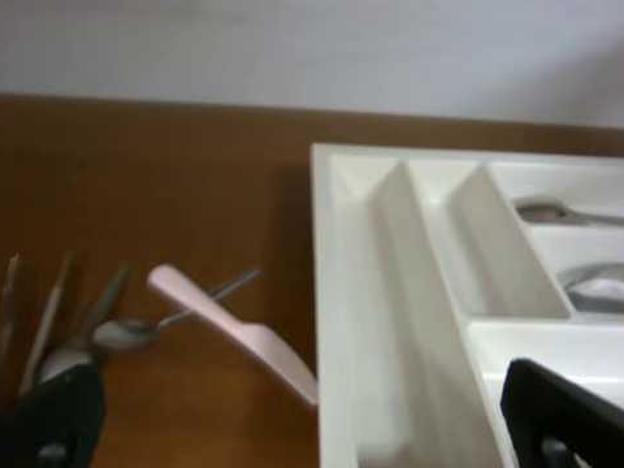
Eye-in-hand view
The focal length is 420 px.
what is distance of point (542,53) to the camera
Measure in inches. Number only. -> 22
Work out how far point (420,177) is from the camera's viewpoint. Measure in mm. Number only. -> 437
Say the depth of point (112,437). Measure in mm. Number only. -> 255
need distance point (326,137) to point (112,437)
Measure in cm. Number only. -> 42
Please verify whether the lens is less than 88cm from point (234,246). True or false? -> true
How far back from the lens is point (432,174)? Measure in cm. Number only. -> 44
